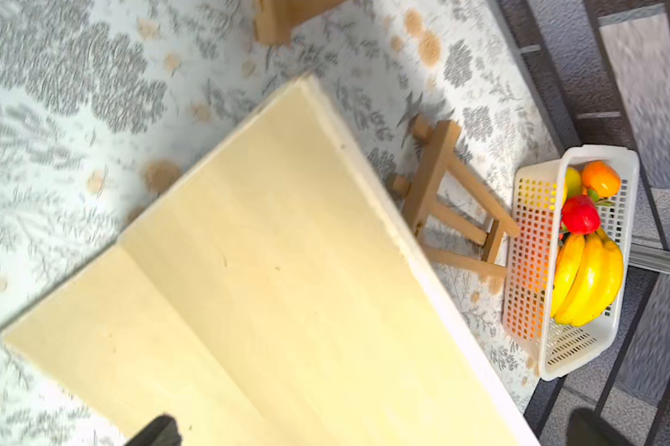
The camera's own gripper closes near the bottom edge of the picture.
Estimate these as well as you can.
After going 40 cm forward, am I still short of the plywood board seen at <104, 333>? no
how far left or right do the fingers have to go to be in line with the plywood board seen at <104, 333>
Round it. 9 in left
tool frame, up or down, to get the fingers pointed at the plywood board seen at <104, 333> down
